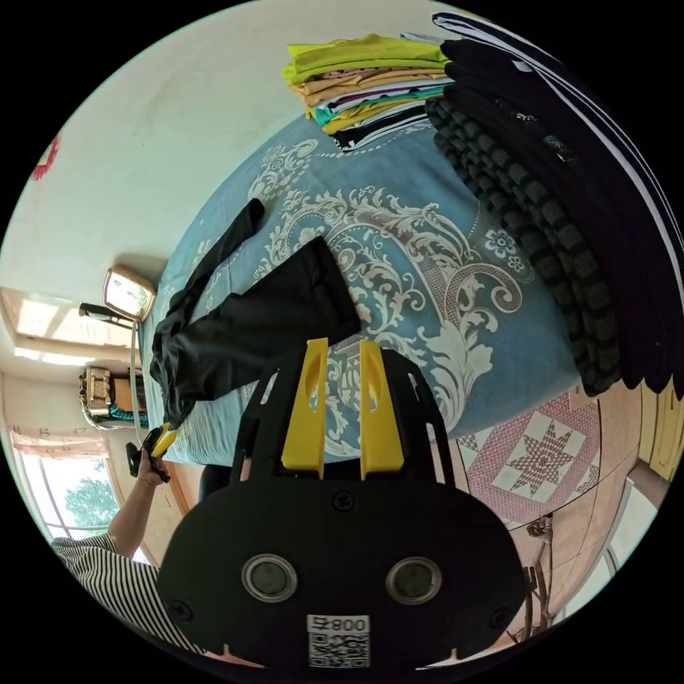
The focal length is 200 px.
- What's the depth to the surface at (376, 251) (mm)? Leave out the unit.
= 280
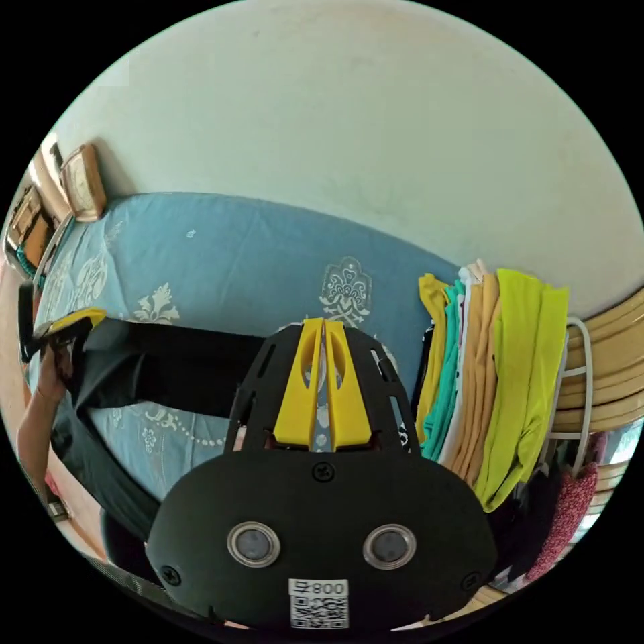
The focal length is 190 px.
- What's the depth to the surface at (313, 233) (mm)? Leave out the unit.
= 432
